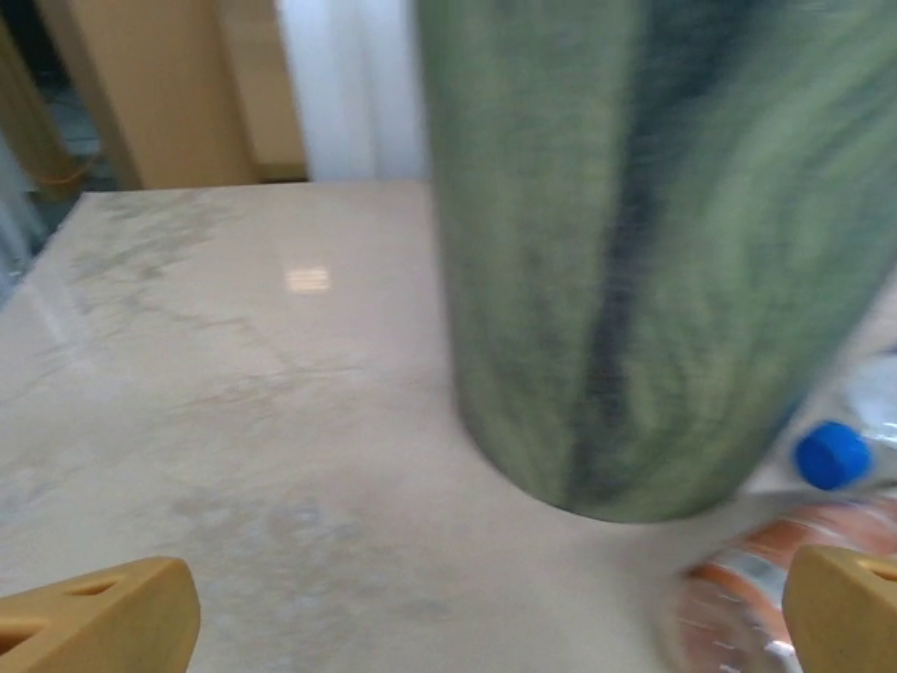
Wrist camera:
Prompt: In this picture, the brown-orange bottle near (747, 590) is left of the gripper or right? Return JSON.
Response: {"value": "right"}

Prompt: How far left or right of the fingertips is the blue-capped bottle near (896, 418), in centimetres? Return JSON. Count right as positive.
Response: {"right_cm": 19.8}

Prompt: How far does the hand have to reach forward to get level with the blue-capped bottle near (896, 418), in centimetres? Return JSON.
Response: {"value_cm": 17.3}

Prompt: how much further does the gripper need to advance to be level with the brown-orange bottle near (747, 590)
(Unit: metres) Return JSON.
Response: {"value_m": 0.077}

